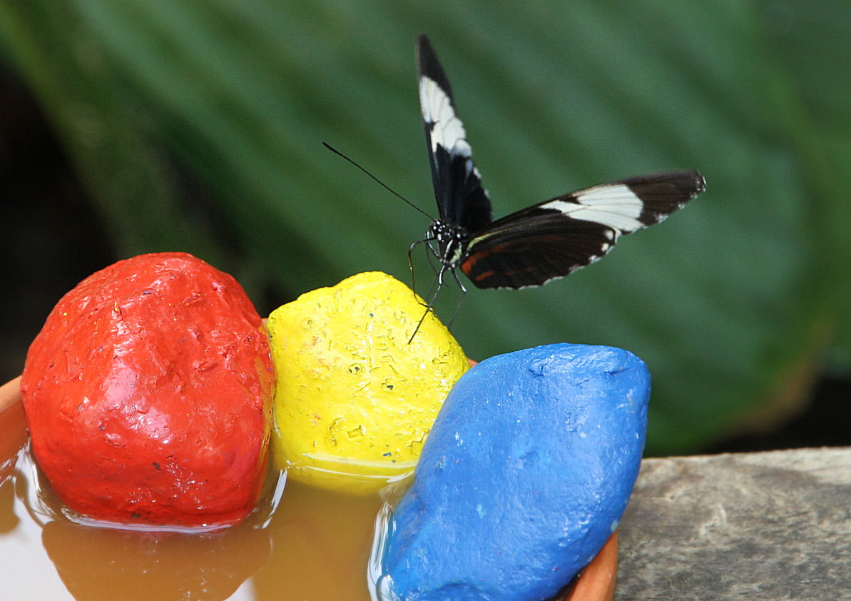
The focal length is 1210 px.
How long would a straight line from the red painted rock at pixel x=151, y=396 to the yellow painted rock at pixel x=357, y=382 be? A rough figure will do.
4 centimeters
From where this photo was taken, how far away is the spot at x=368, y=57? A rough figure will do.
28 centimeters
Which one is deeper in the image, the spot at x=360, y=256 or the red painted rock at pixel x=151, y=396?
The spot at x=360, y=256
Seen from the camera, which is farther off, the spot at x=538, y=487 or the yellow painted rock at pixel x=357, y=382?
The yellow painted rock at pixel x=357, y=382
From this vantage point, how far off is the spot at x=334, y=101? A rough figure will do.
28 centimeters
